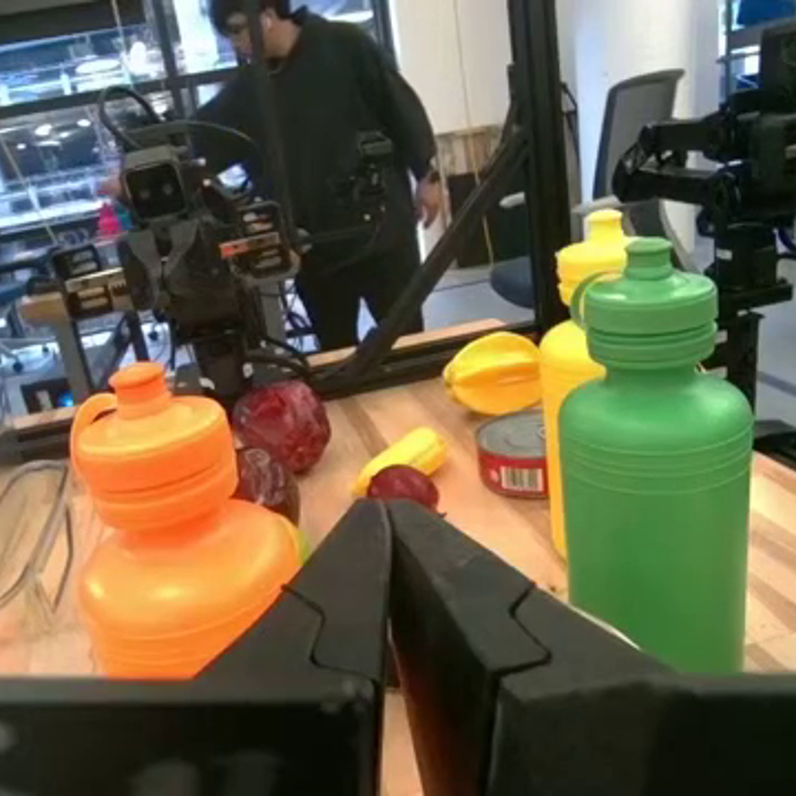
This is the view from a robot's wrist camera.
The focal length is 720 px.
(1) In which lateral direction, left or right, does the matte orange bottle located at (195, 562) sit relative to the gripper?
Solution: Left.
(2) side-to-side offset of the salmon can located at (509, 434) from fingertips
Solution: Around 4.9 inches to the right.
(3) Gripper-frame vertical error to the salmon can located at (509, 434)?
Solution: You'd move 5.7 inches down.
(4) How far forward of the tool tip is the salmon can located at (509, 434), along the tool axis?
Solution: 15.5 inches.
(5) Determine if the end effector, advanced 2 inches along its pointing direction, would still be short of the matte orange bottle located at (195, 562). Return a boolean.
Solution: true
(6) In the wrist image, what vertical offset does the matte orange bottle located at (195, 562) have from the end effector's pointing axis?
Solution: 2.6 inches down.
